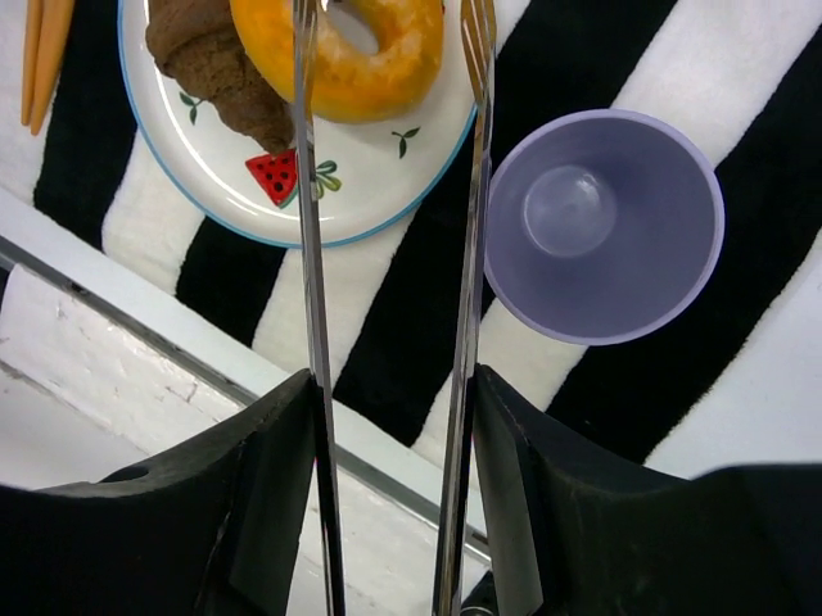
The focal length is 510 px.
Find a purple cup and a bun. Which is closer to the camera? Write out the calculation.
Purple cup: at (604, 225), depth ~ 25.9 cm
Bun: at (353, 64), depth ~ 21.4 cm
Comparison: 21.4 < 25.9
Closer to the camera: bun
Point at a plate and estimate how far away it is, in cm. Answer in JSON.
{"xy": [373, 193], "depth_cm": 27.5}
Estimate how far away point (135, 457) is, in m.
0.401
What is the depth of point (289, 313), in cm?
31.2
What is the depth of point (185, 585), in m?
0.063
